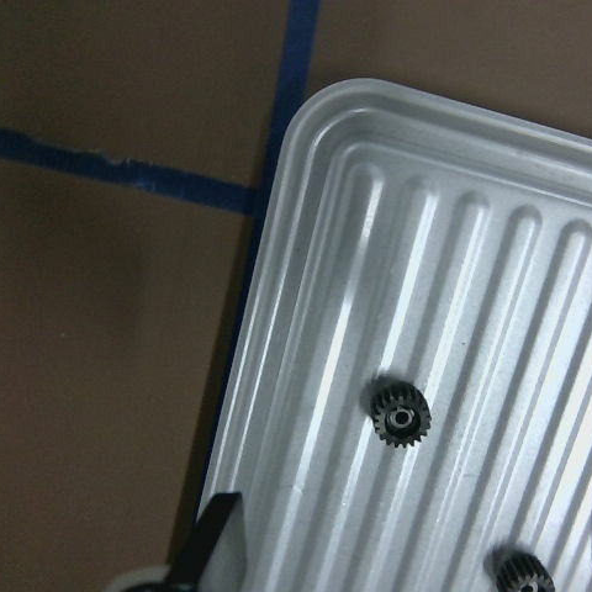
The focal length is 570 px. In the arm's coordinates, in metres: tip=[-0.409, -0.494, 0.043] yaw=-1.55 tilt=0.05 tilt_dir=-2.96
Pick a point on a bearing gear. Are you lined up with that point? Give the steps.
Bearing gear: at (401, 412)
Going straight down, the gripper lands at: (404, 432)
Offset right in the picture: about -0.001 m
Offset up in the picture: about 0.008 m
Picture right, in the arm's axes = (cos(yaw), sin(yaw)) = (cos(-1.55), sin(-1.55)) = (0.021, -1.000)
Picture up, in the arm's axes = (-sin(yaw), cos(yaw)) = (1.000, 0.021)
Move = offset right * picture right + offset up * picture up = -0.001 * (0.021, -1.000) + 0.008 * (1.000, 0.021) = (0.008, 0.001) m
Goal = tip + move = (-0.409, -0.494) + (0.008, 0.001) = (-0.401, -0.493) m
Distance to move = sqrt(0.008^2 + 0.001^2) = 0.008 m
Lined up (within 0.02 m)? 0.008 < 0.02, so yes
